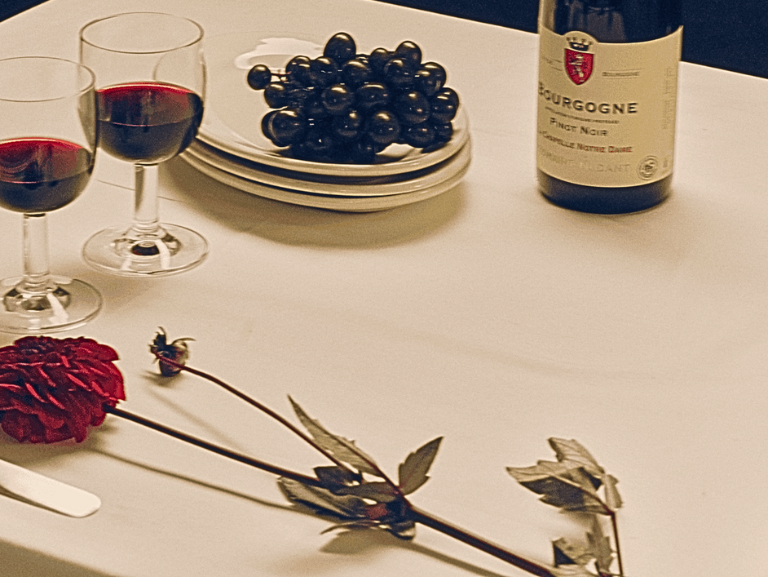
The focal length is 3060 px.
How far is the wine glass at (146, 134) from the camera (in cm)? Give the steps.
Opposite edges: (142, 12), (146, 277)
Real span ≈ 14.9 cm
Span in the image = √((146 - 142)² + (277 - 12)²) = 265 px
Depth = focal length × real span / span in the image = 3060 × 14.9 / 265 = 172.1 cm
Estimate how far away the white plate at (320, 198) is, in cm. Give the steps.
Opposite edges: (183, 158), (469, 164)
Real span ≈ 16.8 cm
Span in the image = √((469 - 183)² + (164 - 158)²) = 286 px
Depth = focal length × real span / span in the image = 3060 × 16.8 / 286 = 179.7 cm
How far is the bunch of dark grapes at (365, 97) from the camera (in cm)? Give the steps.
Opposite edges: (262, 132), (457, 92)
Real span ≈ 11.7 cm
Span in the image = √((457 - 262)² + (132 - 92)²) = 199 px
Depth = focal length × real span / span in the image = 3060 × 11.7 / 199 = 179.9 cm
